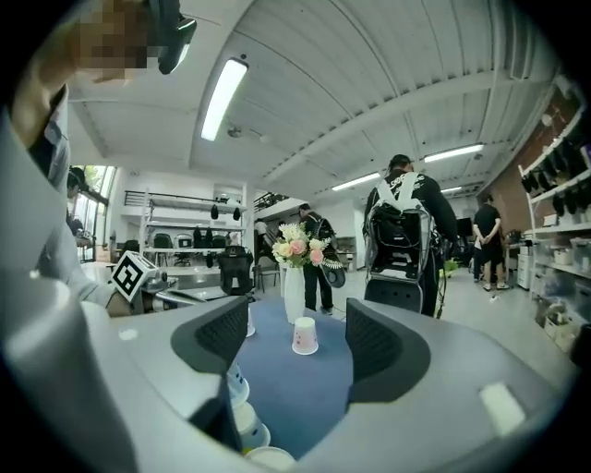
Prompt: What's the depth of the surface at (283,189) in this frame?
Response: 4.20m.

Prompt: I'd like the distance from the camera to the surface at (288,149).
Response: 2.51m.

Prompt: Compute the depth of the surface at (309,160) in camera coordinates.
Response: 2.83m.

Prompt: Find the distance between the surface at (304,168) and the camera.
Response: 3.25m.

